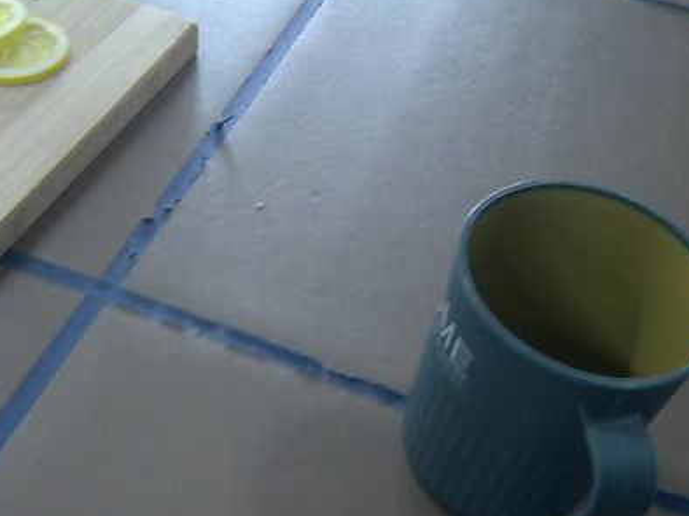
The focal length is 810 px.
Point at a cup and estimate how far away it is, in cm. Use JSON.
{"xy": [583, 306], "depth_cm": 29.9}
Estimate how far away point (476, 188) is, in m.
0.412
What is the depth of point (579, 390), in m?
0.224
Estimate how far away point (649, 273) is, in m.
0.273
